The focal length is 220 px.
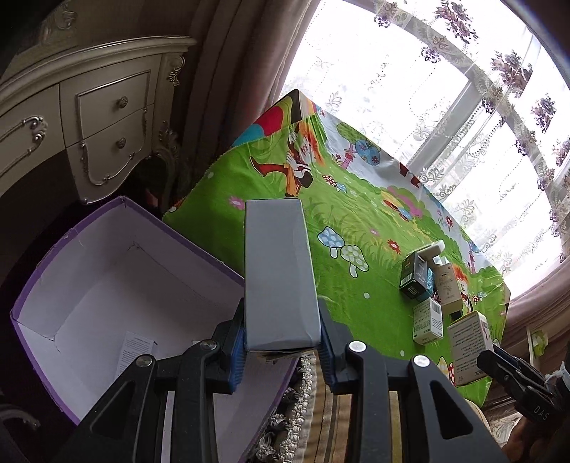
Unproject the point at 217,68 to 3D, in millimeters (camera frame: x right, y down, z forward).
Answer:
(-169, -472, 424)

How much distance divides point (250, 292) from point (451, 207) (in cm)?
87.7

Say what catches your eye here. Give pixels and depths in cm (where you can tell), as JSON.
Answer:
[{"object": "cream dresser", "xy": [107, 118]}, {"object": "open purple carton", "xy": [107, 285], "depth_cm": 26.2}, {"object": "long pale box", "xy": [280, 274], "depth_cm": 10.6}]

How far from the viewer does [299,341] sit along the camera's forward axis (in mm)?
88

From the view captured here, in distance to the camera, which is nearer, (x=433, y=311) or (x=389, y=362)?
(x=389, y=362)

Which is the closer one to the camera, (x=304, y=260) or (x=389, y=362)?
(x=389, y=362)

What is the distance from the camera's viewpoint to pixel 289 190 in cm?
37.6

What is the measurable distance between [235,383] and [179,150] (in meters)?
0.72

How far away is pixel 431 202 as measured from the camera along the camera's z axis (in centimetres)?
62.5

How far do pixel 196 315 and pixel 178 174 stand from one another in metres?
0.58

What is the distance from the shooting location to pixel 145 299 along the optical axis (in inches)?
10.96

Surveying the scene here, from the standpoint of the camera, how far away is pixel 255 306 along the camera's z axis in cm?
9.7

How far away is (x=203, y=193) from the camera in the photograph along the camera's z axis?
0.26 metres

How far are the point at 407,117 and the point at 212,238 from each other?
73.1cm

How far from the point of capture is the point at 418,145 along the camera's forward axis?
0.62m

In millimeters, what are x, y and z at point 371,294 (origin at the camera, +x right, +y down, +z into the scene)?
(140, 74, 312)

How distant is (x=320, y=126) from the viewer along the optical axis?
0.53m

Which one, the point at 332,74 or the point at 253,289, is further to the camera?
the point at 332,74
